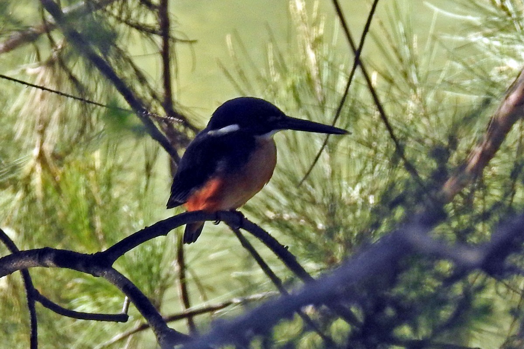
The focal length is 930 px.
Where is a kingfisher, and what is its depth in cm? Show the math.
Position in the image: (232, 158)
Endpoints: (168, 208), (281, 111)
Apparent span = √((281 − 168)² + (208 − 111)²) = 149 px
True span ≈ 9.4 cm
Distance = focal length × true span ÷ apparent span = 930 × 9.4 ÷ 149 = 58.7 cm
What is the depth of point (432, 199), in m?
0.368
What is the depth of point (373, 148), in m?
0.549
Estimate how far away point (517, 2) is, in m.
0.569
